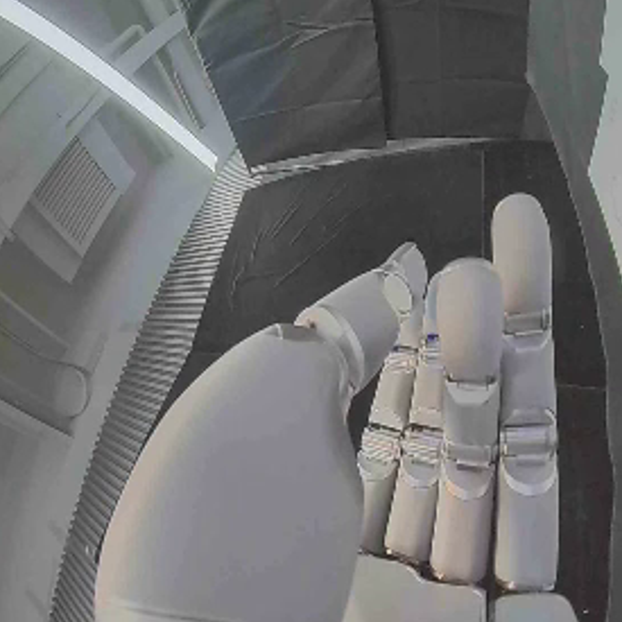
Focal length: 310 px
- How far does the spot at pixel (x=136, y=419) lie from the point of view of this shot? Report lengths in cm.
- 125.2 cm
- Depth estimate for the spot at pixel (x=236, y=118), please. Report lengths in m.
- 1.352 m
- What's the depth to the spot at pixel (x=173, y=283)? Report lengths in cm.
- 155.9 cm
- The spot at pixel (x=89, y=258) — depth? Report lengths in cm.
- 194.6 cm
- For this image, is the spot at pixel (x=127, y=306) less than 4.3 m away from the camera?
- Yes
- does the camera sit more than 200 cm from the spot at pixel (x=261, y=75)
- No
